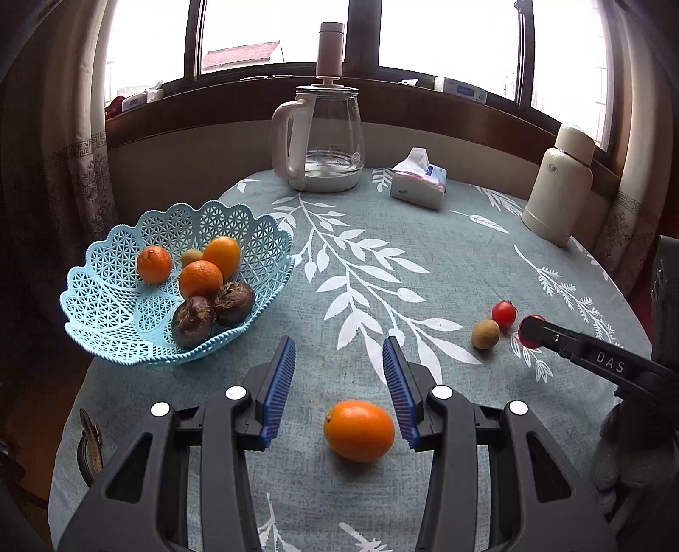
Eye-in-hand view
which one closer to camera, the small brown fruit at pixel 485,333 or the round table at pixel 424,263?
The small brown fruit
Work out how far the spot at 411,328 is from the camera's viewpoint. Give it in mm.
224 millimeters
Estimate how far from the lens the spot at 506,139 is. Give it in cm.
53.9 centimeters
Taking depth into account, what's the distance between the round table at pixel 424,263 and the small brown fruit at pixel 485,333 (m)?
0.122 meters
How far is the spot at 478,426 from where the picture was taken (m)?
0.064 meters
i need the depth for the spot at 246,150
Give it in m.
0.610 meters
